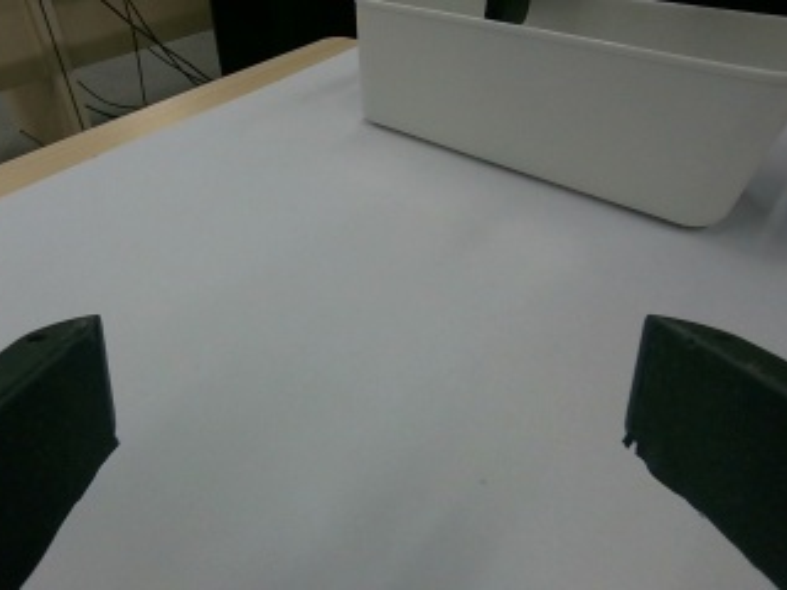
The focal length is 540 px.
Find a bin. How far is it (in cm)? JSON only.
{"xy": [593, 99], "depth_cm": 31.0}
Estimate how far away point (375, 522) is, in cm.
19.2
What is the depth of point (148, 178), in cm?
38.2
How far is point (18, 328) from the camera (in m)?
0.269
